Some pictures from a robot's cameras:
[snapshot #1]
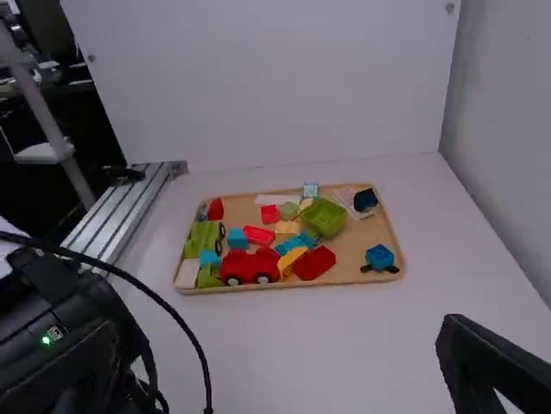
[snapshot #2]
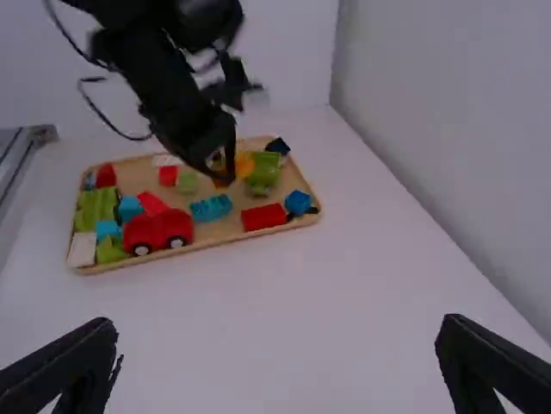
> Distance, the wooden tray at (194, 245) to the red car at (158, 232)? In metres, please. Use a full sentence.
The wooden tray at (194, 245) and the red car at (158, 232) sit about 0.052 m from each other.
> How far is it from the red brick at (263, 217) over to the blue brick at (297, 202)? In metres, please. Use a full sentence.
The red brick at (263, 217) and the blue brick at (297, 202) sit about 0.058 m from each other.
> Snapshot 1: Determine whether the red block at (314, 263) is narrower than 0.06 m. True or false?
True
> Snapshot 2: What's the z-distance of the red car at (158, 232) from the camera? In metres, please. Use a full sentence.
The camera is separated from the red car at (158, 232) by 0.467 m.
